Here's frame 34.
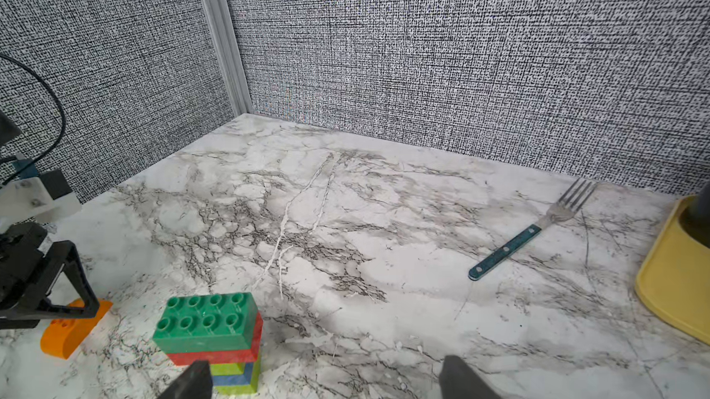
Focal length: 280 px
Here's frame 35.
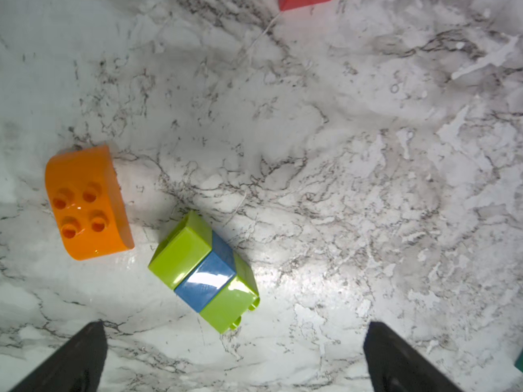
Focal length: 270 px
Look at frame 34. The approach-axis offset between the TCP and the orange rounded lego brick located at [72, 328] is 0.152 meters.
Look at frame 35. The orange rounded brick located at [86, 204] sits 0.102 meters from the gripper's fingertips.
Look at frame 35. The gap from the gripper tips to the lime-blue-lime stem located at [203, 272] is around 0.051 meters.
